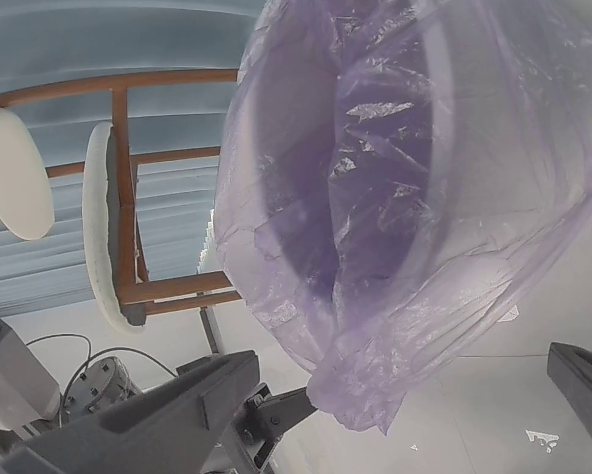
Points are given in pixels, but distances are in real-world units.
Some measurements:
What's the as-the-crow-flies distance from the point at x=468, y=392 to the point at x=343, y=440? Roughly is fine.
~675 millimetres

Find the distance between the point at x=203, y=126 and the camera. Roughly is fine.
~956 millimetres

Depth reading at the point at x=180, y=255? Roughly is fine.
~2553 millimetres

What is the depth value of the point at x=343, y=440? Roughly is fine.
~929 millimetres

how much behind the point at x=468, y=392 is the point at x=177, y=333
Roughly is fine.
~3287 millimetres

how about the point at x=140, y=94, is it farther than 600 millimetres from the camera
yes

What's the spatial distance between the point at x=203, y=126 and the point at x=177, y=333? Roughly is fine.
~3270 millimetres

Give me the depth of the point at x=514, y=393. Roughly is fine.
~327 millimetres

